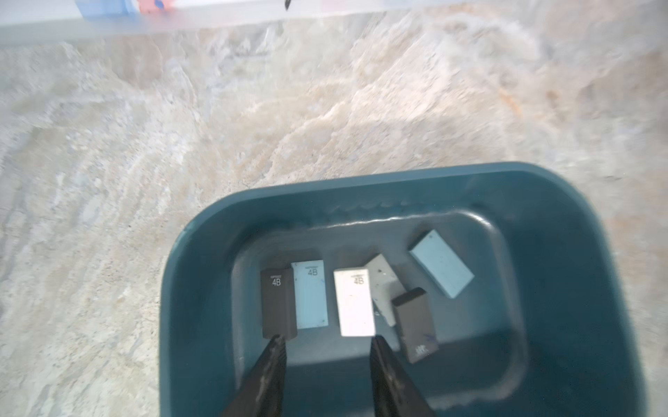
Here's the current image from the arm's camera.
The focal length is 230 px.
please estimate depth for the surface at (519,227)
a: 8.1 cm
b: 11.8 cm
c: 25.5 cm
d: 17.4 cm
d
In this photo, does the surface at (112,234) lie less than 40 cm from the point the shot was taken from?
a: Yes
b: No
a
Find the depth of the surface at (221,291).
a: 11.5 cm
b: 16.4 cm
b
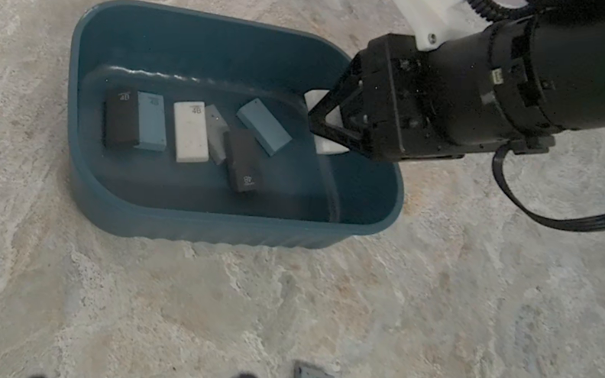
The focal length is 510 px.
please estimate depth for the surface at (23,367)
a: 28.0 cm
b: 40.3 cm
a
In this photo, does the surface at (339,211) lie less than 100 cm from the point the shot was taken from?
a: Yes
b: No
a
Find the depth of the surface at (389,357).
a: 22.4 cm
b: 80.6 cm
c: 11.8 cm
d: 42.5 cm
d
